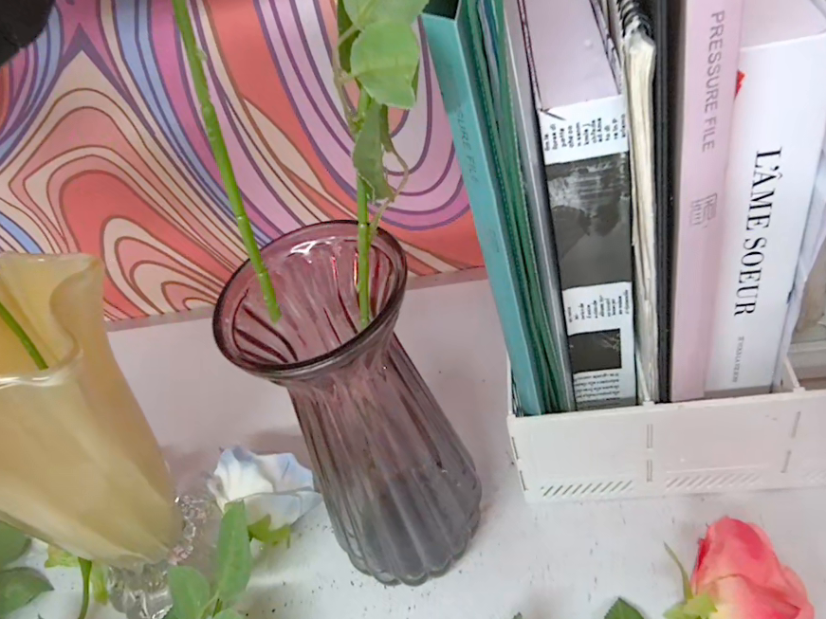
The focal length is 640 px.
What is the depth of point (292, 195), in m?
0.612
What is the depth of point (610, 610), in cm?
37.8
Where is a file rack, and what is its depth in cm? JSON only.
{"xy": [744, 432], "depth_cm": 37.8}
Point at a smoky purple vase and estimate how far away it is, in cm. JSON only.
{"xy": [372, 432], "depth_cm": 34.2}
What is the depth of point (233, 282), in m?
0.321
